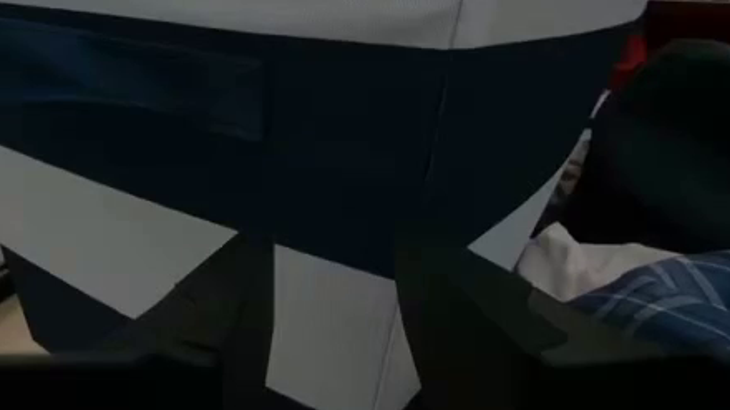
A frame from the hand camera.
Question: How much farther forward along the gripper's pointing direction is the cloth seen at (717, 302) than the fingertips? In inches, please. Round it.
Answer: 2 inches

Question: How far laterally do the gripper fingers have to travel to be aligned with the cloth seen at (717, 302)? In inches, please. Round it.
Answer: right: 5 inches

Question: In the tool frame, what's the up-or-down component of the offset to the cloth seen at (717, 302) from the tool axis? In inches, please. Round it.
Answer: down: 2 inches

